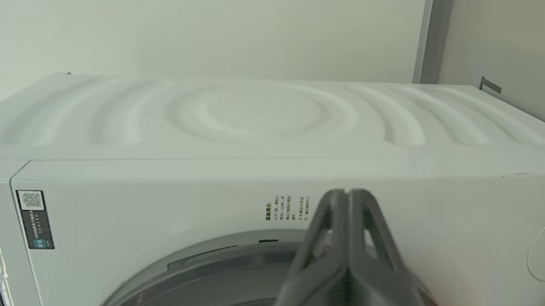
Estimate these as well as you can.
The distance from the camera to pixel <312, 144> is 42.9 cm.
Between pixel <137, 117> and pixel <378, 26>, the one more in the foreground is pixel <137, 117>.
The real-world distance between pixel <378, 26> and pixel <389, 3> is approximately 4.9 cm.
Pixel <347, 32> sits 87.3 cm from the camera.
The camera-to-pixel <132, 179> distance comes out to 36.5 cm.
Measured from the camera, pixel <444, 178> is 38.8 cm away.
